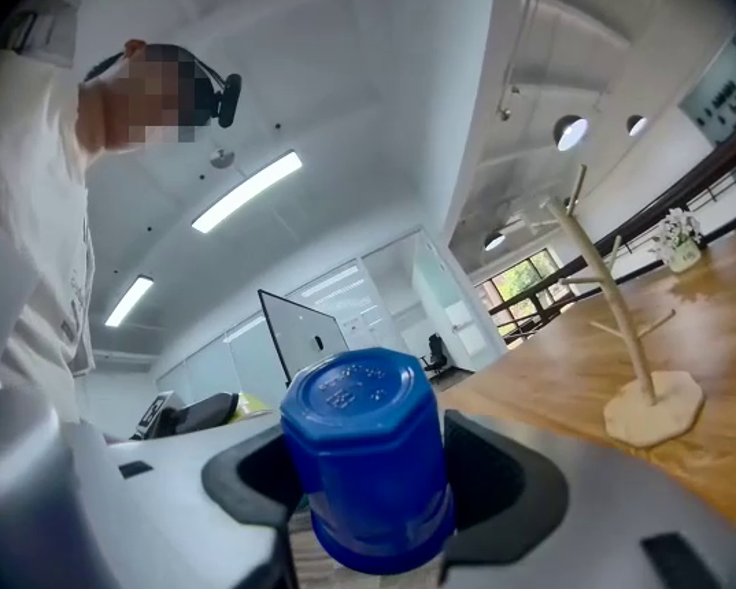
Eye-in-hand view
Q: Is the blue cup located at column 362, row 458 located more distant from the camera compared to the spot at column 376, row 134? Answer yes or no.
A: No.
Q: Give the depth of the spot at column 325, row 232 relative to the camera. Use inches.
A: 114.2 in.
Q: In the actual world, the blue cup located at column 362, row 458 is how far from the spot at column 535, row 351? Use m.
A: 0.929 m.
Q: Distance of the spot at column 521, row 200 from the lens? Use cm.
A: 425.5 cm.
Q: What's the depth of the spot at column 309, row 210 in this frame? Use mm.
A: 2982 mm.
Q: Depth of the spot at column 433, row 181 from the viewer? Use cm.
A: 220.4 cm.
